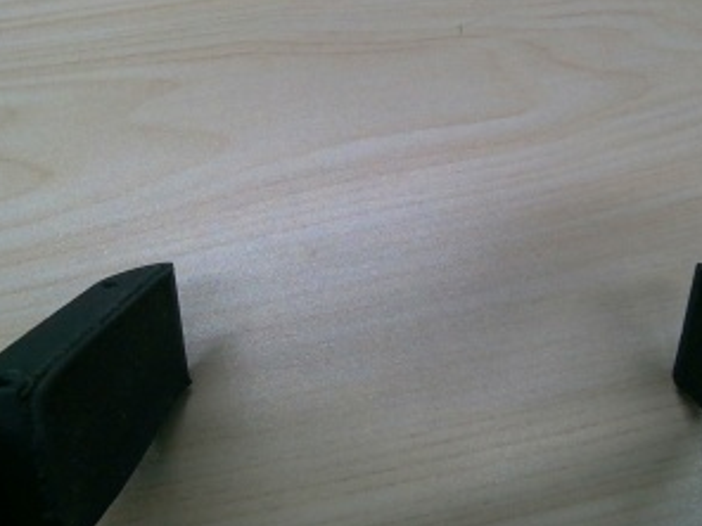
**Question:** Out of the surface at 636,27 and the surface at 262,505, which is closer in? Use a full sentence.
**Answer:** Between the surface at 636,27 and the surface at 262,505, the one more in the foreground is the surface at 262,505.

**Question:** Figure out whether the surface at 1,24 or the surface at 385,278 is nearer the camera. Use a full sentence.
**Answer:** Between the surface at 385,278 and the surface at 1,24, the lens is nearest to the surface at 385,278.

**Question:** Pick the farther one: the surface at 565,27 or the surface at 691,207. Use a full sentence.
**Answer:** Checking the surface at 565,27 against the surface at 691,207, the farther from the camera turns out to be the surface at 565,27.

